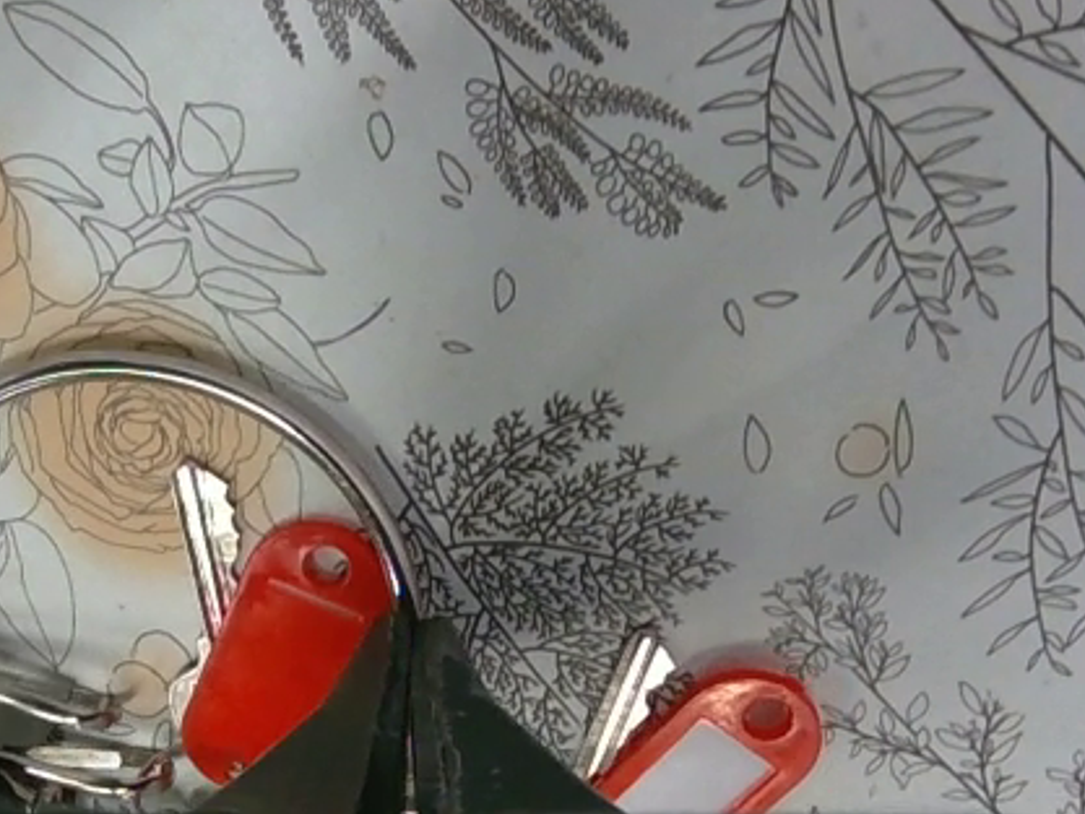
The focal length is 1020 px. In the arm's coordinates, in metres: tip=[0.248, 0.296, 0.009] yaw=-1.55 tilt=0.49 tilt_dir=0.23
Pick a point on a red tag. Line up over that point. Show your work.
Red tag: pixel (310, 599)
Spot straight below the gripper: (419, 621)
Offset right in the picture ~ -0.015 m
Offset up in the picture ~ 0.006 m
Picture right, in the arm's axes = (cos(yaw), sin(yaw)) = (cos(-1.55), sin(-1.55)) = (0.021, -1.000)
Picture up, in the arm's axes = (-sin(yaw), cos(yaw)) = (1.000, 0.021)
Move = offset right * picture right + offset up * picture up = -0.015 * (0.021, -1.000) + 0.006 * (1.000, 0.021) = (0.006, 0.015) m
New position = tip + move = (0.248, 0.296) + (0.006, 0.015) = (0.254, 0.311) m
Length of the move = sqrt(0.006**2 + 0.015**2) = 0.016 m
Already lined up (within 0.02 m)? 0.016 < 0.02, so yes
